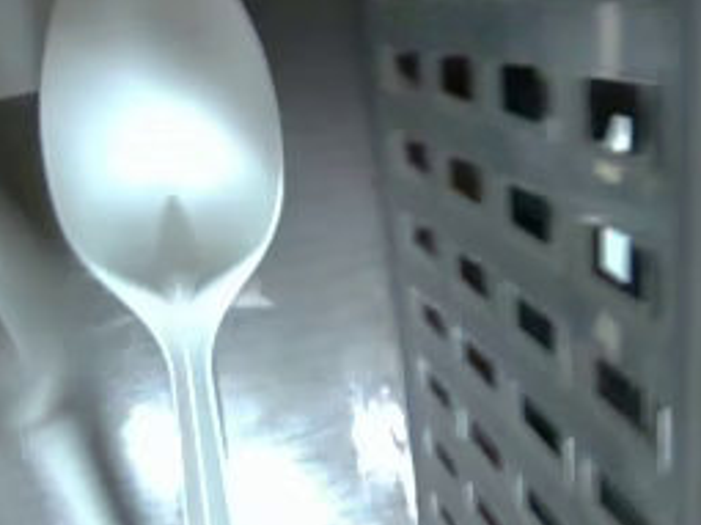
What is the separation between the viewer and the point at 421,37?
0.421 ft

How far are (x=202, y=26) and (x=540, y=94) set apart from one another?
0.069m

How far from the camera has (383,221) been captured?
0.537ft

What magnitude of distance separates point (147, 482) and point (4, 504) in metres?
0.028

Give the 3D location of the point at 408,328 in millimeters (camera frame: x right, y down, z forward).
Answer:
(10, 12, 166)

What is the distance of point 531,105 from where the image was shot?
0.330 ft

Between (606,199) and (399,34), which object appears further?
(399,34)

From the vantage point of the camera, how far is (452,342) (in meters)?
0.143

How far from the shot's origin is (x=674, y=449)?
0.276 feet

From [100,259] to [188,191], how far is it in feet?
0.063

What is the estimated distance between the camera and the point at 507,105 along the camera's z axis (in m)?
0.107

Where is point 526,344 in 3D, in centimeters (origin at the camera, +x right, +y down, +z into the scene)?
(2.1, 1.0, 11.5)

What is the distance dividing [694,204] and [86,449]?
0.406 feet

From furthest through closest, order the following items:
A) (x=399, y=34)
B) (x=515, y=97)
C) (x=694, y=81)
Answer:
(x=399, y=34) > (x=515, y=97) > (x=694, y=81)

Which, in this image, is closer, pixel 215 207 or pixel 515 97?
pixel 515 97

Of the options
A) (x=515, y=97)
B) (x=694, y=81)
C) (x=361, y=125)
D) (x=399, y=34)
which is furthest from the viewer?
(x=361, y=125)

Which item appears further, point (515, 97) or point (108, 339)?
point (108, 339)

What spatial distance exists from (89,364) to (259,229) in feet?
0.132

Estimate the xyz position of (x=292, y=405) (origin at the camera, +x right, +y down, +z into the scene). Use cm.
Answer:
(-1.1, 2.7, 17.1)

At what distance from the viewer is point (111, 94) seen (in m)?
0.146

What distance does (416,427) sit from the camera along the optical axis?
0.172m

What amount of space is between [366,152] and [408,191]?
0.56 inches

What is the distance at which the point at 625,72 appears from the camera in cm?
8.2
